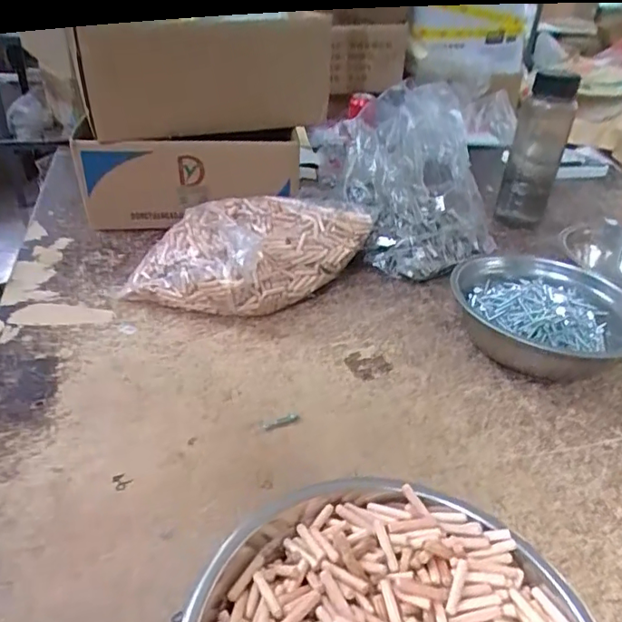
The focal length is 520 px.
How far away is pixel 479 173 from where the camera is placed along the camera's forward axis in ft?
4.652

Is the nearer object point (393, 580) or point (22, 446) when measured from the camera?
point (393, 580)

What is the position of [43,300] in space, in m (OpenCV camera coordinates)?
(-0.310, -0.012, 0.606)

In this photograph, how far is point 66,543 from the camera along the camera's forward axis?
357 millimetres

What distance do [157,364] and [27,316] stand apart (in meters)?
0.168

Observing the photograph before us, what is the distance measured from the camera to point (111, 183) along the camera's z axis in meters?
0.754

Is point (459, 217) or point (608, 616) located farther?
point (459, 217)

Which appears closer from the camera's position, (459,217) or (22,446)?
(22,446)

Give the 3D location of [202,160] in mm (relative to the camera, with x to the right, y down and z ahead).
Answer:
(-151, -211, 732)

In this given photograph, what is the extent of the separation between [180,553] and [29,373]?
9.83 inches

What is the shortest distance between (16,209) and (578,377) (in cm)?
247.4

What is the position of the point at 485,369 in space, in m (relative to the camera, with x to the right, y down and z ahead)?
(0.186, 0.062, 0.559)

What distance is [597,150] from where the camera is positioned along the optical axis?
2.327 m

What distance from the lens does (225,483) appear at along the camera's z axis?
410mm

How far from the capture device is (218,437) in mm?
450

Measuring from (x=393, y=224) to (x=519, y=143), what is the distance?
319 millimetres

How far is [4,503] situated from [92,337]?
20.6 centimetres

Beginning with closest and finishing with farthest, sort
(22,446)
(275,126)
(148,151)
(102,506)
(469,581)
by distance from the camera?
(469,581)
(102,506)
(22,446)
(148,151)
(275,126)

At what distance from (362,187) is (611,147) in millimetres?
2071

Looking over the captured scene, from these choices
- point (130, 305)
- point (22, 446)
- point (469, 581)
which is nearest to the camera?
point (469, 581)

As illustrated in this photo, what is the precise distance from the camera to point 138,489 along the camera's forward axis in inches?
15.78

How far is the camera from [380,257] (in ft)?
2.388

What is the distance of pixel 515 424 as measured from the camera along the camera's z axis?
0.491m
